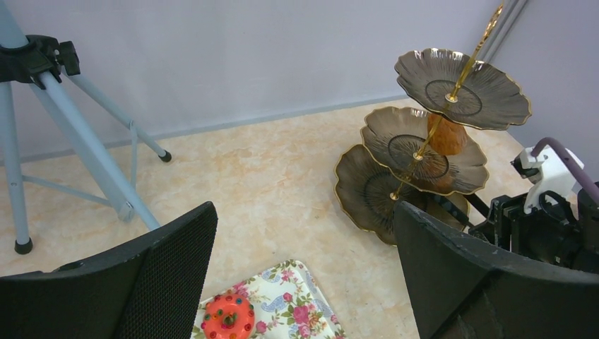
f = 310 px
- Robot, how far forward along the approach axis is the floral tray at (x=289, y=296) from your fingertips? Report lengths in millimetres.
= 64
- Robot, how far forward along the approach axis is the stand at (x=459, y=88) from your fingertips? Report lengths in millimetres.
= 271
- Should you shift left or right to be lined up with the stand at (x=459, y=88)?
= right
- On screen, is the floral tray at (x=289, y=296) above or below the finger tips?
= below
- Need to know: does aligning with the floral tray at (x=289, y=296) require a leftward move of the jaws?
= yes
